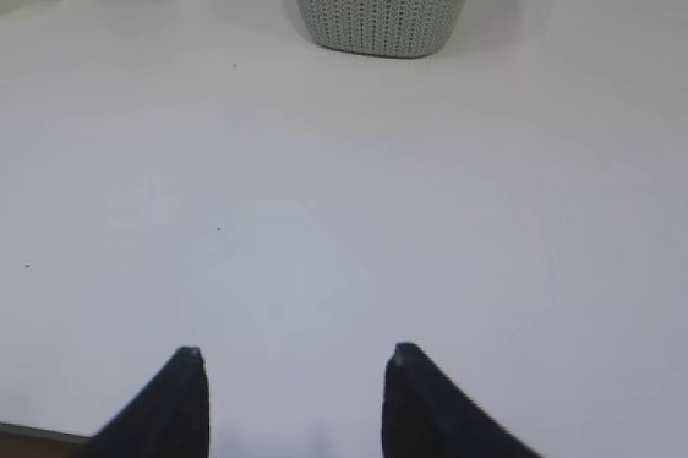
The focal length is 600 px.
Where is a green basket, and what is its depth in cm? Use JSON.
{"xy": [360, 15], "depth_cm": 48.4}
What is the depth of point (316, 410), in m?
0.328
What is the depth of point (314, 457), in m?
0.313
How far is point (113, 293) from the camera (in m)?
0.382
